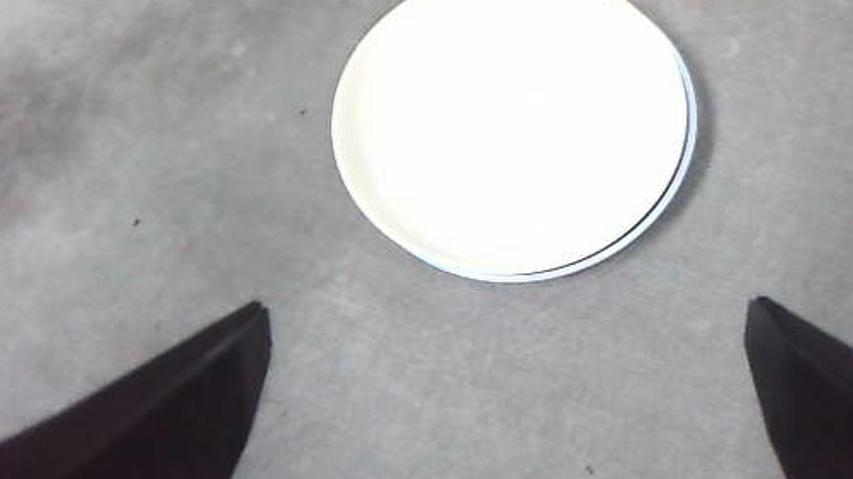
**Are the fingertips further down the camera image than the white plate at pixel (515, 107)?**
Yes.

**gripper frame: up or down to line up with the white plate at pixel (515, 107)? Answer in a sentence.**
To aim directly at the white plate at pixel (515, 107), the end effector must shift, in its own frame, down.

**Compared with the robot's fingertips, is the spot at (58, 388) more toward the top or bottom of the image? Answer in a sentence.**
The spot at (58, 388) is closer to the bottom edge than the robot's fingertips.

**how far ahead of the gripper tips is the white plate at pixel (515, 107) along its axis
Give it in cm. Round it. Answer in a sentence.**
Counting only the direction the gripper points, the white plate is ahead of the jaw tips by 34 cm.

